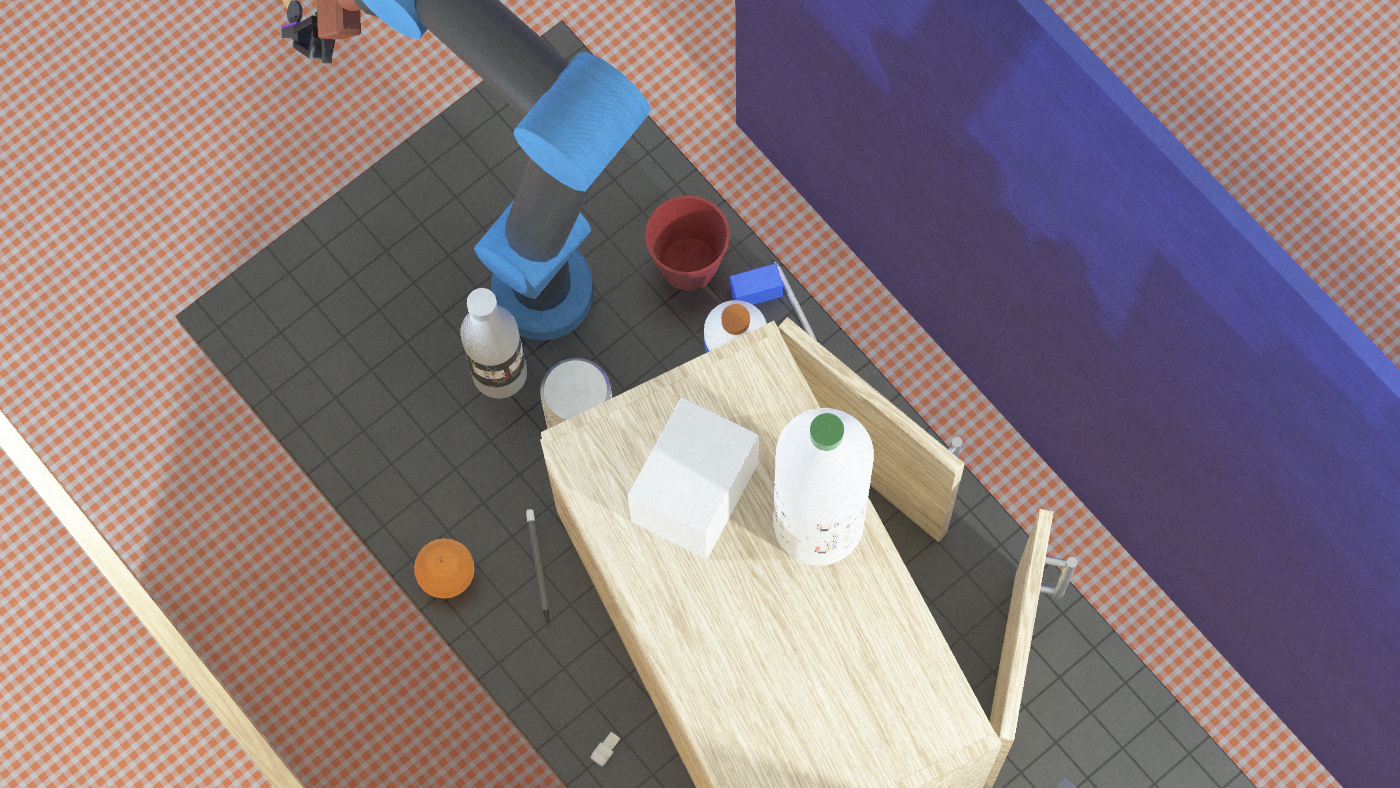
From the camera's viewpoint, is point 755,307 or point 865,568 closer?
point 865,568

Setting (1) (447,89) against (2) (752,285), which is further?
(1) (447,89)

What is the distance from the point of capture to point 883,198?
12.236 ft

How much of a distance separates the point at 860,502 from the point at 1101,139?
52.2 centimetres

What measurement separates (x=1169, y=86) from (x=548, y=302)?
1269mm

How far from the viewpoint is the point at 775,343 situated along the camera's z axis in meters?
2.921

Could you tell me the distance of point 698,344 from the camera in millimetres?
3206

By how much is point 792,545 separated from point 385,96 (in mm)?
1491

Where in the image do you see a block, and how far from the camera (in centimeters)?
[757,285], 318.4 centimeters

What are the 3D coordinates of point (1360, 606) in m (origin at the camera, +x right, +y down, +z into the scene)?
(0.732, 0.236, 3.264)

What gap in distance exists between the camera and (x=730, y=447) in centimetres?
278.7

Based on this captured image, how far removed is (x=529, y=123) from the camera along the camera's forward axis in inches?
101.54

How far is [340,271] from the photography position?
10.622 ft

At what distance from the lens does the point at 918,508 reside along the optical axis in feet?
10.115

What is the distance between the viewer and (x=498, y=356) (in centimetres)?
305.9

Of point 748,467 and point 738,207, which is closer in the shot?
point 748,467

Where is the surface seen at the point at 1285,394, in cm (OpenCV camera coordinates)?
(60.1, 0.1, 302.1)

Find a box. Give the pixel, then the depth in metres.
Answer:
[694, 477], 2.779 metres

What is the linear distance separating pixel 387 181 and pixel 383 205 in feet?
0.094
